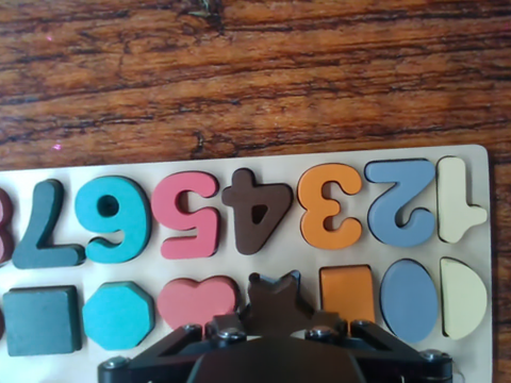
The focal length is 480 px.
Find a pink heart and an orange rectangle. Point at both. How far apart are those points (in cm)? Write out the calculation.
Pink heart: at (198, 303), depth ≈ 24.9 cm
Orange rectangle: at (347, 293), depth ≈ 24.8 cm
Difference across the image ≈ 7.7 cm
Depth difference = 24.9 - 24.8 = 0.1 cm
Distance = sqrt(difference across the image^2 + depth difference^2) = sqrt(7.7^2 + 0.1^2) = 7.7 cm
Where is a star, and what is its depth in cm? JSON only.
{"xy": [277, 296], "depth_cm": 21.9}
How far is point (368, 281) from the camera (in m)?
0.247
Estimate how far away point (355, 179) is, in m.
0.247
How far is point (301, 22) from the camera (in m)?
0.261
